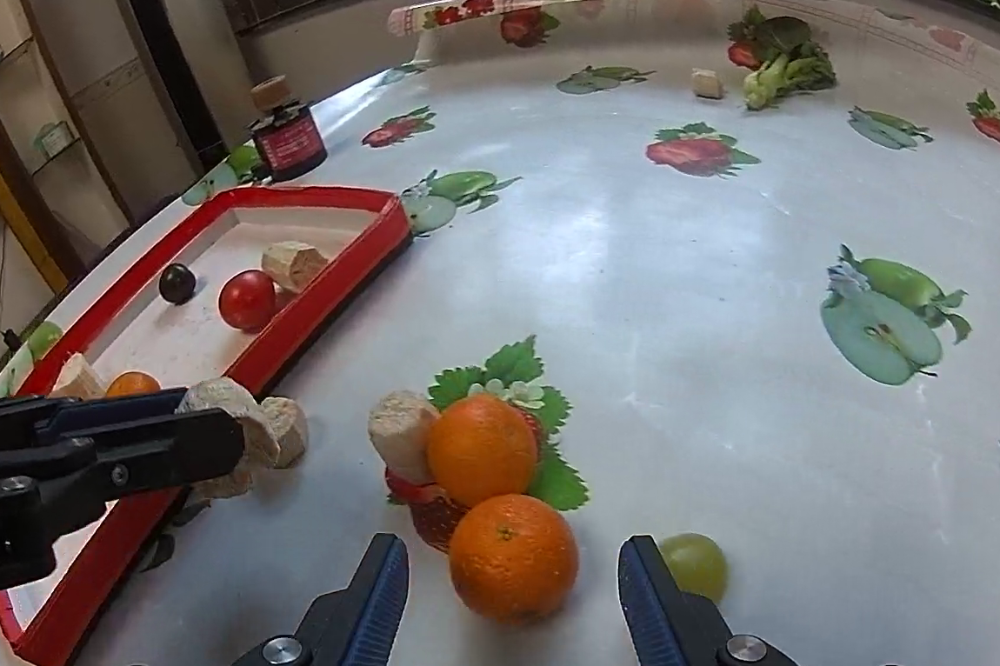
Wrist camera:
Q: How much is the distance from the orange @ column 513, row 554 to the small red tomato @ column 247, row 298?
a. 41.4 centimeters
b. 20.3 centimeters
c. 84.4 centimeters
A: b
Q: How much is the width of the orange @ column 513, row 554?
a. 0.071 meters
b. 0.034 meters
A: b
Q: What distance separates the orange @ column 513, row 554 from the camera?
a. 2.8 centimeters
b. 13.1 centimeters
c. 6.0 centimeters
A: b
